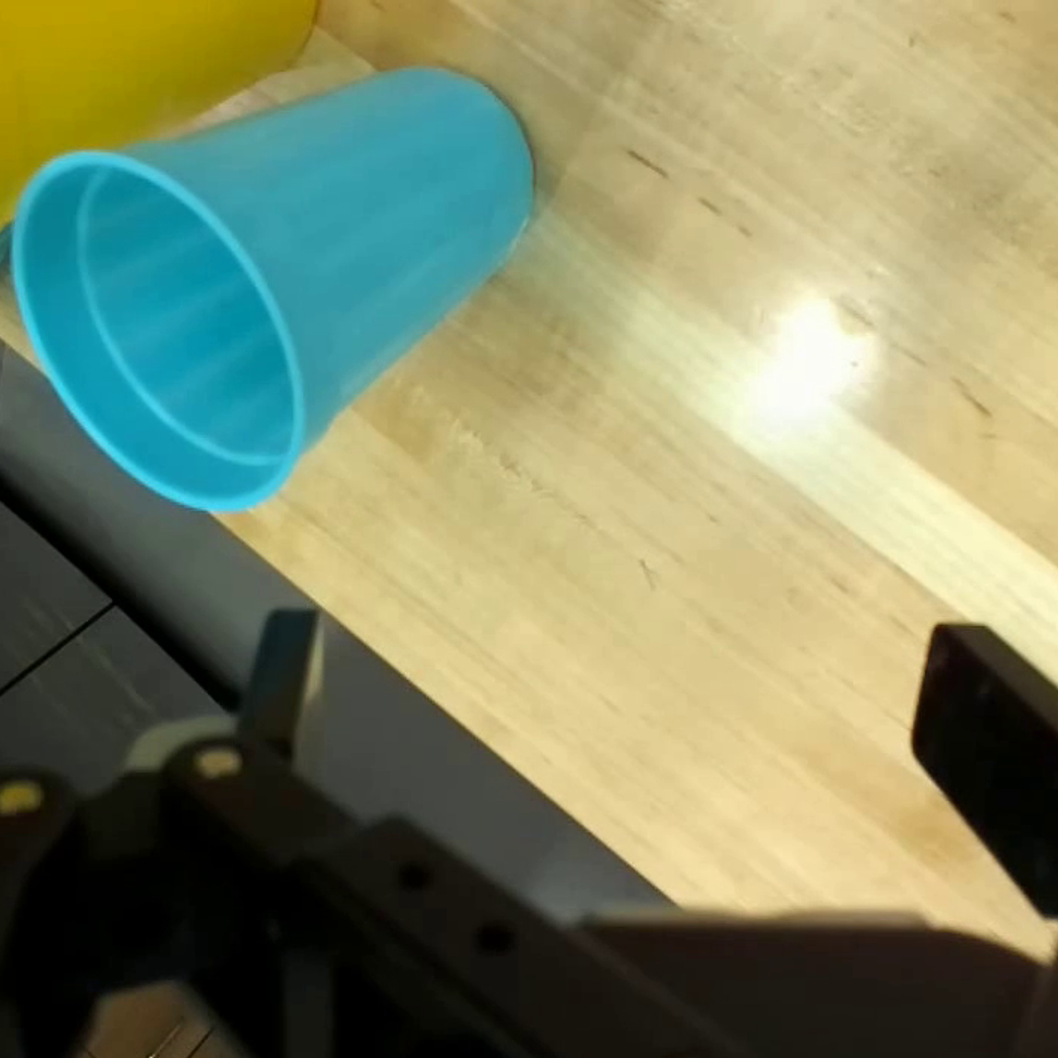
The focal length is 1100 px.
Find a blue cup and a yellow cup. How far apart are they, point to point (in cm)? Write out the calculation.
Blue cup: at (247, 256), depth ≈ 18.8 cm
Yellow cup: at (27, 79), depth ≈ 21.3 cm
Offset in the image plane ≈ 6.2 cm
Depth offset = 21.3 − 18.8 = 2.5 cm
Distance = √(offset in the image plane² + depth offset²) = √(6.2² + 2.5²) = 6.7 cm
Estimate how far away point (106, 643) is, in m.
2.295
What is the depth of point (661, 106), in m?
0.255
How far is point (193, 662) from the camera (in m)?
2.489
